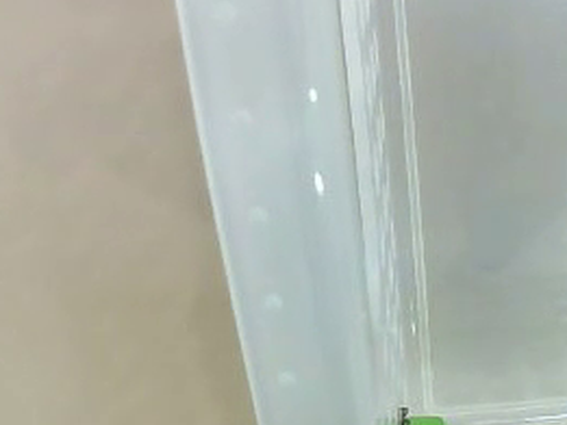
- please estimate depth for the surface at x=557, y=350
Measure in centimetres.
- about 19.5 cm
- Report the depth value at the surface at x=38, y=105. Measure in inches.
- about 6.7 in
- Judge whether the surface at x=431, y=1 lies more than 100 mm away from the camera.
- yes
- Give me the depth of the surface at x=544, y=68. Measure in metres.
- about 0.175 m
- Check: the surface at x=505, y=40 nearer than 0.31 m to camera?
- yes
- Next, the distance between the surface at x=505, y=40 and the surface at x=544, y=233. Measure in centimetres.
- about 5.1 cm
